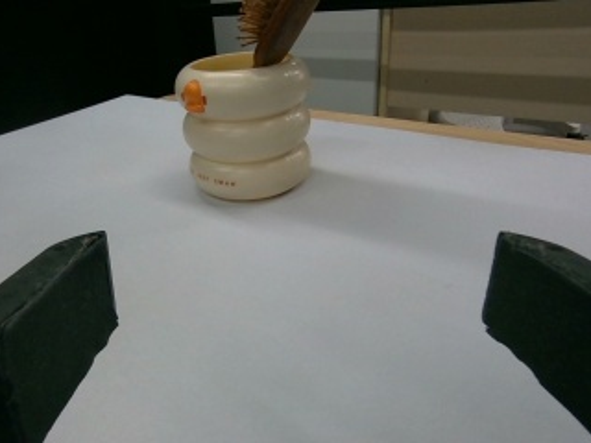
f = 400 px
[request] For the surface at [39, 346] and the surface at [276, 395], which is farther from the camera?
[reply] The surface at [276, 395]
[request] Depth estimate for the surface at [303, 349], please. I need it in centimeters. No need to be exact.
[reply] Around 19 cm
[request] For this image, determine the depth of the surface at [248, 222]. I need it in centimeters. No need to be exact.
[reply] Around 30 cm
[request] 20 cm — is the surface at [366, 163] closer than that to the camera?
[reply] No
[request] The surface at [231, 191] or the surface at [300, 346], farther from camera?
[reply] The surface at [231, 191]
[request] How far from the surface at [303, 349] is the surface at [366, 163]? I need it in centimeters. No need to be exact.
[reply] Around 22 cm
